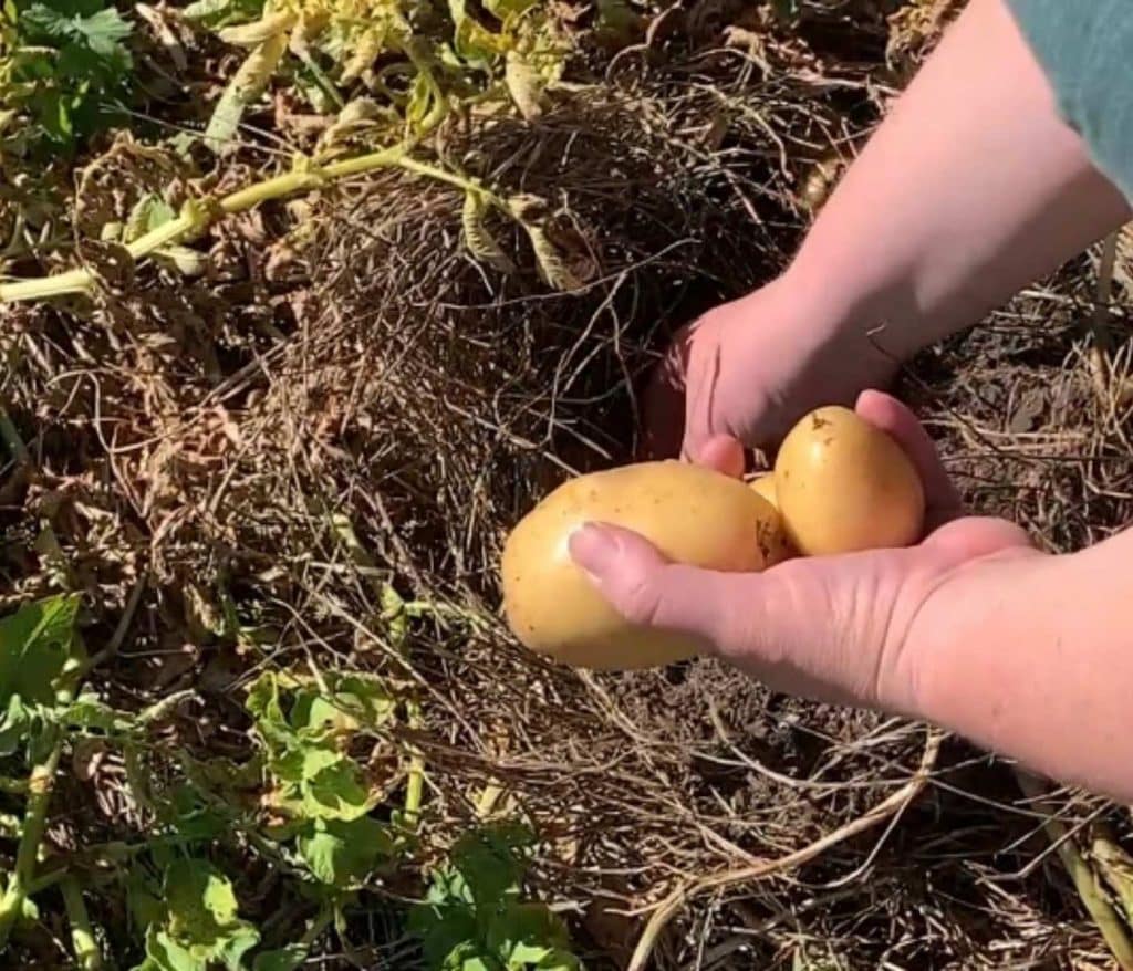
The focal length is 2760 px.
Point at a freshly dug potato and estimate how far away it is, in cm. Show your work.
Location: (656, 515)
Endpoints: (509, 619), (751, 491)
Apparent size = sqrt((751 - 509)^2 + (619 - 491)^2) = 274 px
Actual size ≈ 10.0 cm
Distance = focal length * actual size / apparent size = 2760 * 10.0 / 274 = 100.7 cm
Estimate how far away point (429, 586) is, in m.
1.131
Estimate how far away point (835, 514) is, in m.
0.983
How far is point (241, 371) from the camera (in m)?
1.182
